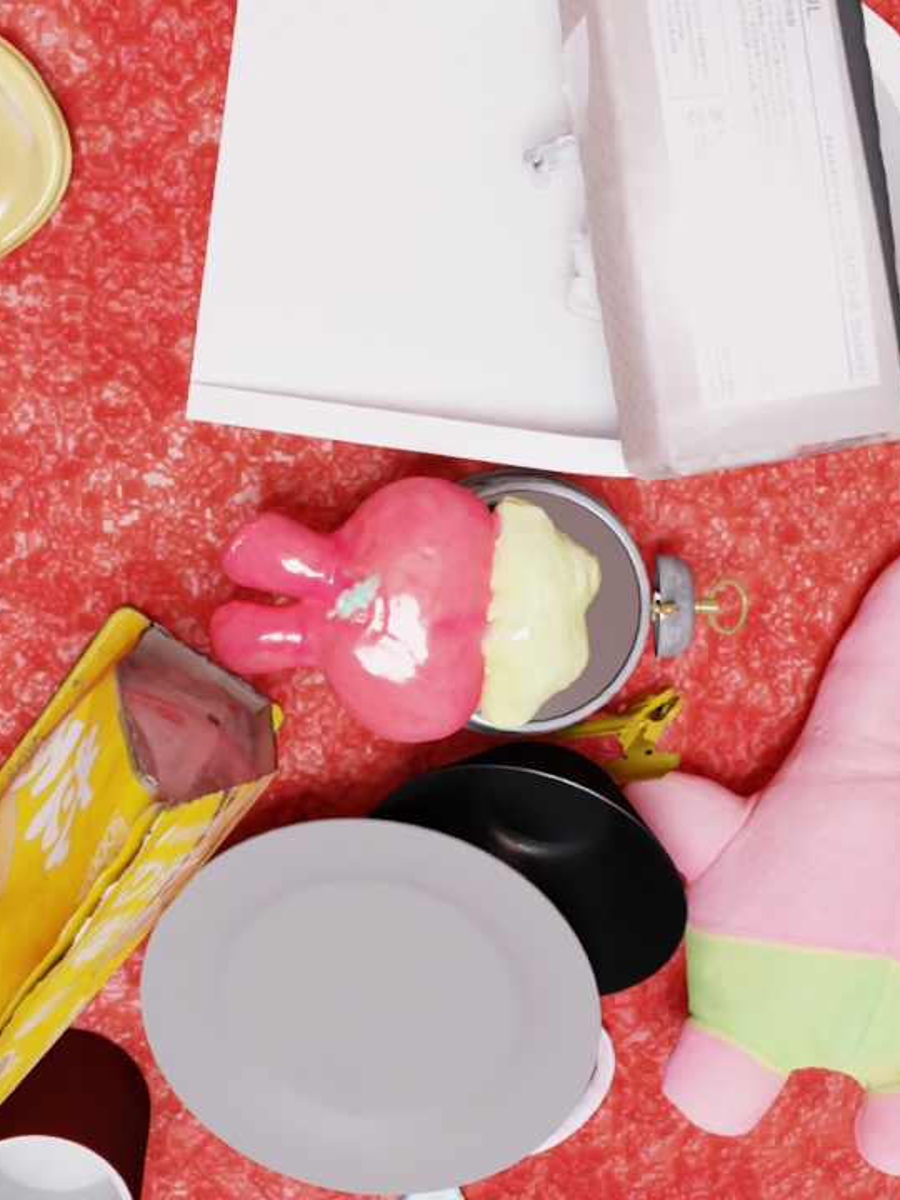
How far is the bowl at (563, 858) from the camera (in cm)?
58.6
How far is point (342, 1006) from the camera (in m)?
0.588
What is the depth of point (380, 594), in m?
0.504
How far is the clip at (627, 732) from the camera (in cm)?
59.9
